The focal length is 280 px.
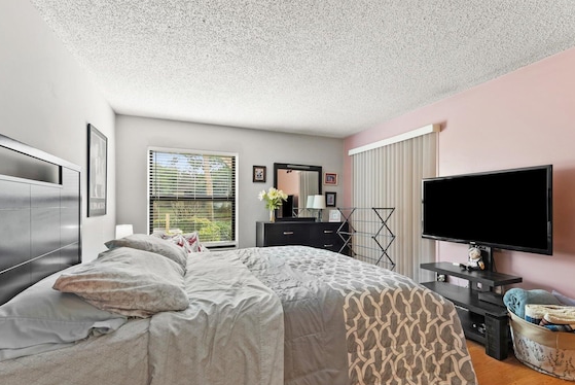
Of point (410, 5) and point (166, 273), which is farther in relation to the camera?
point (410, 5)

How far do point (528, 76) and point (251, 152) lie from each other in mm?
3389

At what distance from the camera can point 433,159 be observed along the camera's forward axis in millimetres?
3402

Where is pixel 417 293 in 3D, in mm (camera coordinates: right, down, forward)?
(735, 577, 1549)

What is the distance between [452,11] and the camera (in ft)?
6.05

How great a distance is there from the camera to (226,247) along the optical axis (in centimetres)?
430

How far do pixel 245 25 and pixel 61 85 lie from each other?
1448 mm

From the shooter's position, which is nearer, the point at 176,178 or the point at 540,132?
the point at 540,132

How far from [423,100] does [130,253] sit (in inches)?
135

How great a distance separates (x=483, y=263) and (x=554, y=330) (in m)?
0.89

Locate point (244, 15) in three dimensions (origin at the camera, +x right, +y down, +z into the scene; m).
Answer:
(-0.29, -1.16, 1.87)

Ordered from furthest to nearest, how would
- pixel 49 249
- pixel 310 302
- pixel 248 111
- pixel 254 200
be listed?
pixel 254 200 > pixel 248 111 > pixel 49 249 > pixel 310 302

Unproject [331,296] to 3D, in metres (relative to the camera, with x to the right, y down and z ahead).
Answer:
(0.23, 0.55, 1.43)

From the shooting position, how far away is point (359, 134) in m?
4.80

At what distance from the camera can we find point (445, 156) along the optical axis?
10.7 ft

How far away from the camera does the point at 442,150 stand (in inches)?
130

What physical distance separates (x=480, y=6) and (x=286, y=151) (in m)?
3.24

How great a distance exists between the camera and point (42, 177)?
1.69 meters

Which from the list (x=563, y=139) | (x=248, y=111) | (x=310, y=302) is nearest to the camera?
(x=310, y=302)

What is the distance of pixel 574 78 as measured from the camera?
7.46ft

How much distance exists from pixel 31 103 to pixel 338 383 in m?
2.32

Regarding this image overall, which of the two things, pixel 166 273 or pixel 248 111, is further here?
pixel 248 111

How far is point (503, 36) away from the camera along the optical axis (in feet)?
6.97
